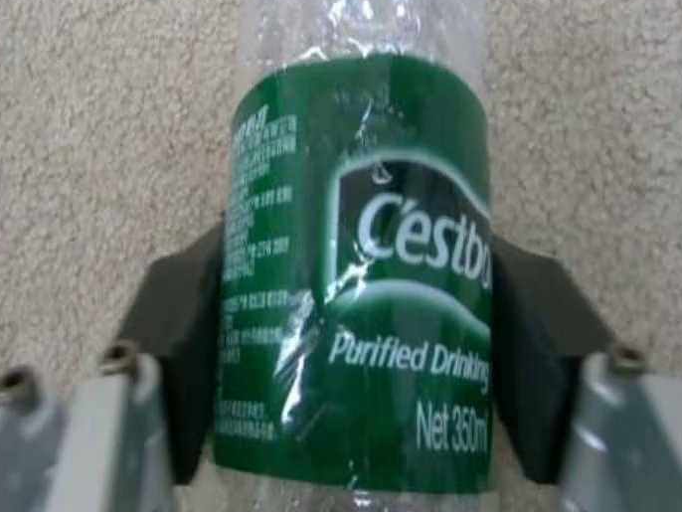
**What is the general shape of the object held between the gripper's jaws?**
Roughly cylindrical

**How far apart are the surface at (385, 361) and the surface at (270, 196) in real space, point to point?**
3.2 centimeters.

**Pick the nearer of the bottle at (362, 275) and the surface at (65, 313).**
The bottle at (362, 275).

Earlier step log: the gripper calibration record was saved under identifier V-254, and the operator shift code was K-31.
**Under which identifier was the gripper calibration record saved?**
V-254

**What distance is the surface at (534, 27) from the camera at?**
15.0 centimeters.

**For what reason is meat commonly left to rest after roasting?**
Resting helps the meat retain its juices when it is carved.

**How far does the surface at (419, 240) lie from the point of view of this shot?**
9.0 centimeters.

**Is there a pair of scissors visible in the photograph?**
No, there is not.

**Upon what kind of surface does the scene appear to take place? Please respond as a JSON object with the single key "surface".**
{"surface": "beige carpet"}

